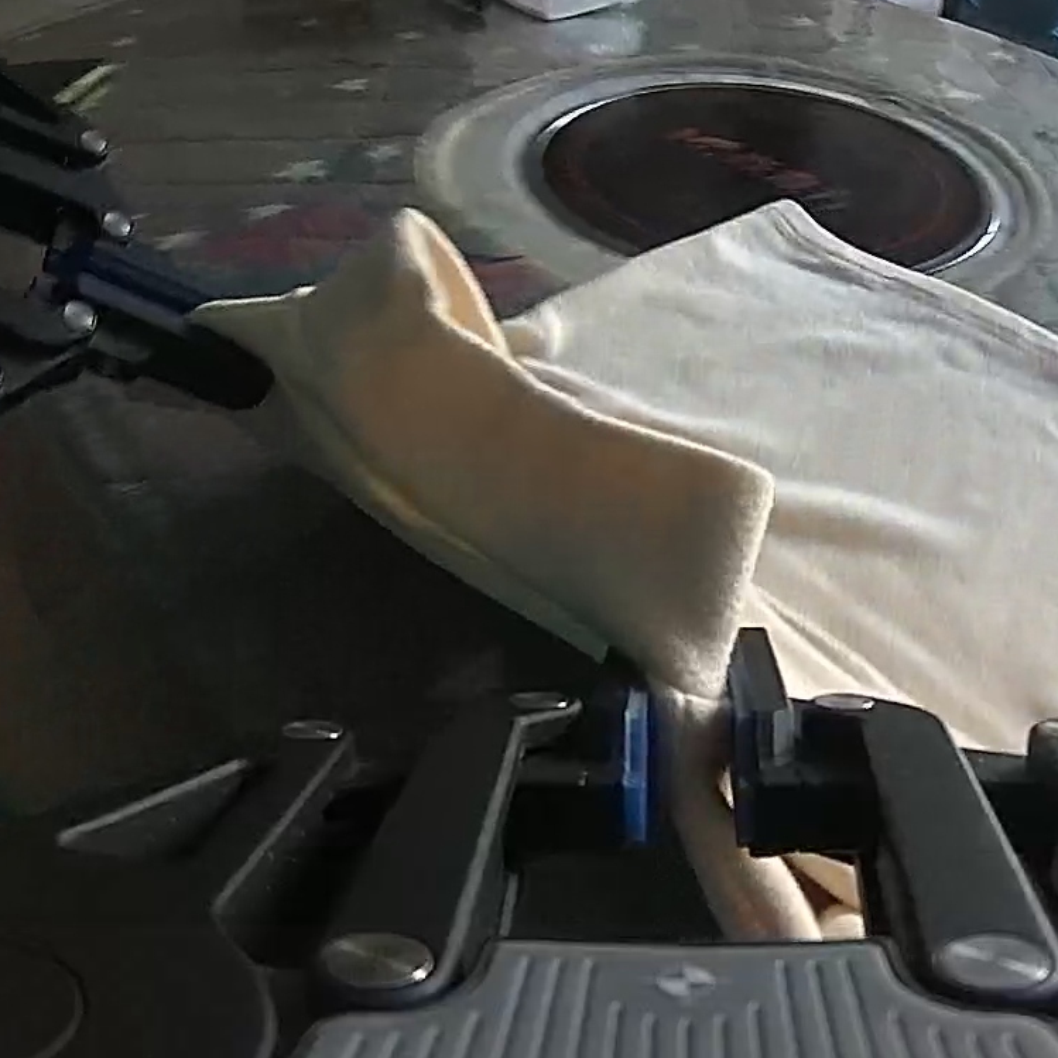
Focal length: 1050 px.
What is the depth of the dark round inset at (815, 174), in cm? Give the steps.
Actual size ≈ 23.4 cm
Edges: (537, 159), (984, 184)
Size in the image = √((984 - 537)² + (184 - 159)²) = 448 px
Depth = focal length · actual size / size in the image = 1050 · 23.4 / 448 = 54.8 cm
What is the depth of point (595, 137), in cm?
54.5
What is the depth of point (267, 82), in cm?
58.6
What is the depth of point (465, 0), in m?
0.732
